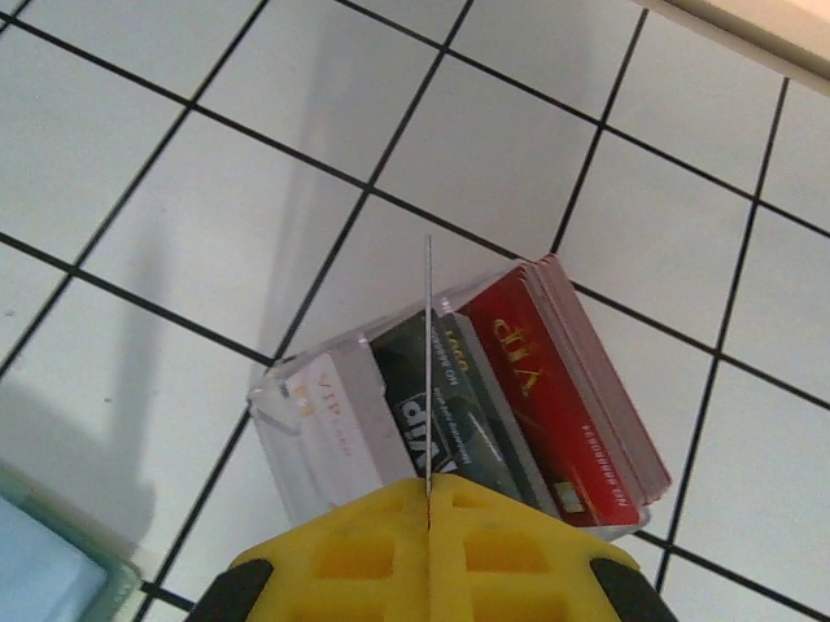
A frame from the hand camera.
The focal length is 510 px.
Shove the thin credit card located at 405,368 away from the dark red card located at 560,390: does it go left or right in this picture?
Left
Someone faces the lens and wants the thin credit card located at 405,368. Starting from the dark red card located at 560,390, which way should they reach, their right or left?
Right
